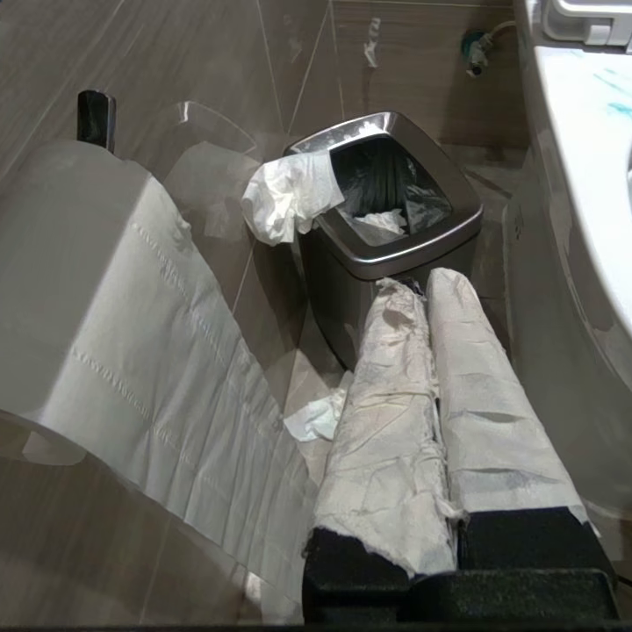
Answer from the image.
> Is the toilet paper roll a place that the tissue reaches by moving closer to the camera or farther from the camera?
closer
> Move the toilet paper roll, not the camera: which way, horizontally, gets it centred in the image?
right
> In terms of width, is the tissue larger than 5.6 cm?
yes
> Direction in the image for moving the tissue to the toilet paper roll? Answer up or down.
down
